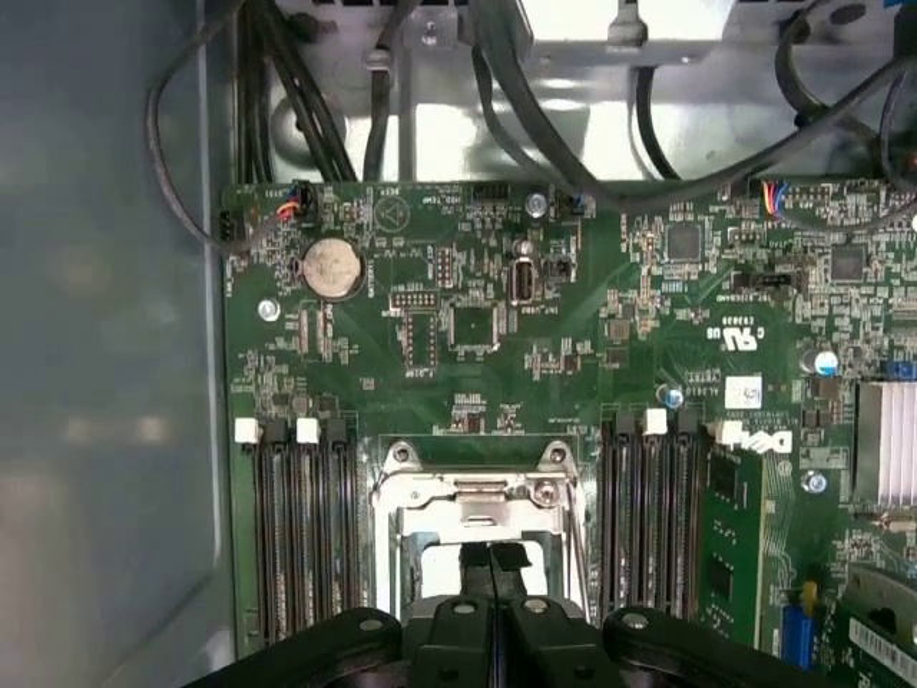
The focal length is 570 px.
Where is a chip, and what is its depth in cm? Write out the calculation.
Location: (682, 237)
Opposite edges: (684, 224), (684, 261)
Apparent size = 261 - 224 = 37 px
Real size ~ 1.3 cm
Depth = focal length * real size / apparent size = 570 * 1.3 / 37 = 20.0 cm
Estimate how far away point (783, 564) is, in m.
0.206
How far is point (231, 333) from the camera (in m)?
0.203
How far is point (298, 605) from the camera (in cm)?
20.7
